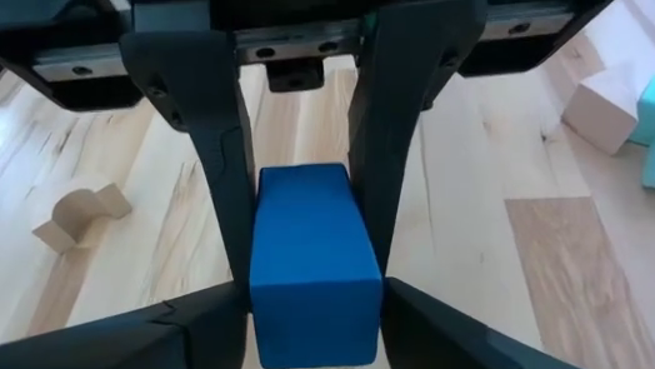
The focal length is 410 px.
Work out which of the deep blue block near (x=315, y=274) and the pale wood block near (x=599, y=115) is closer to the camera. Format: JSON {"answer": "deep blue block"}
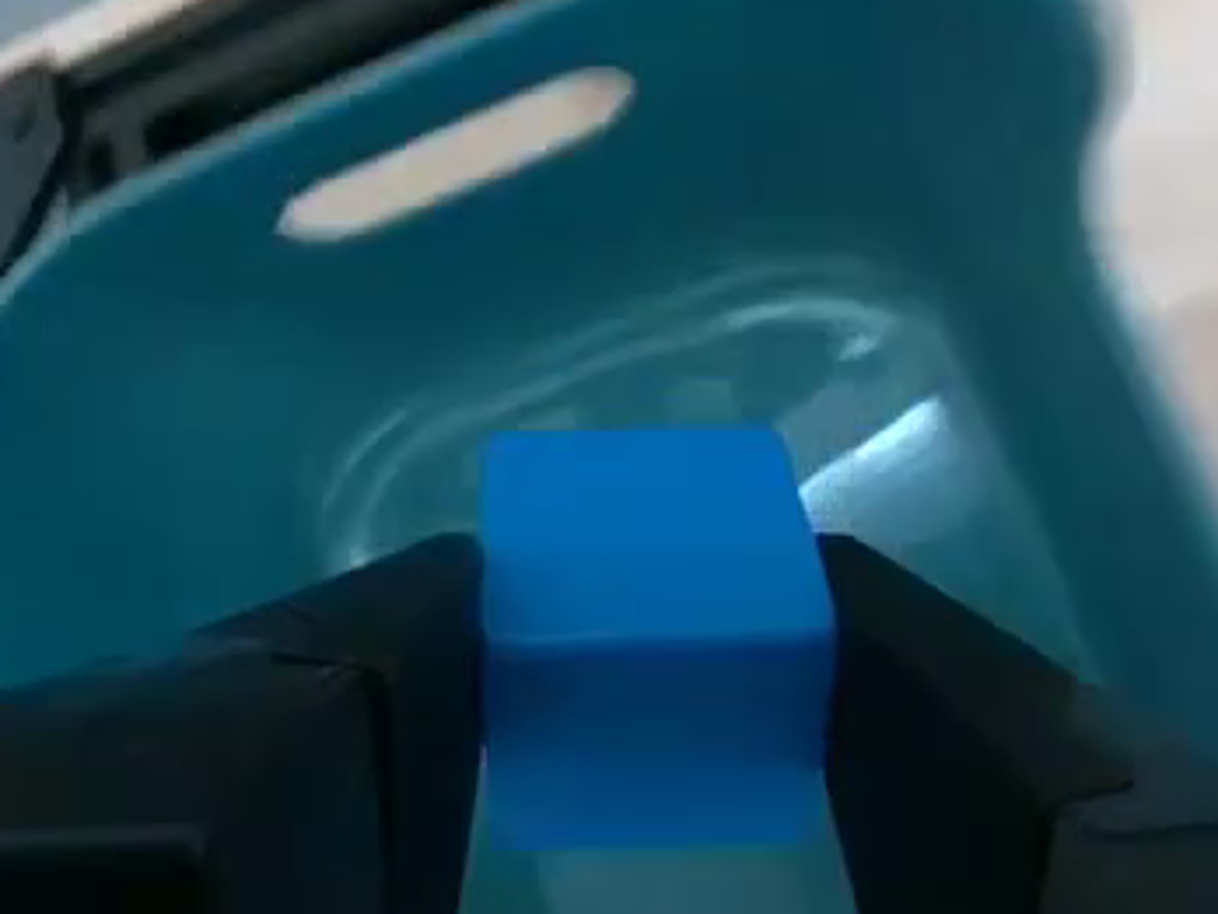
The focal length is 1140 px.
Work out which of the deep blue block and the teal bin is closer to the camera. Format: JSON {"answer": "deep blue block"}
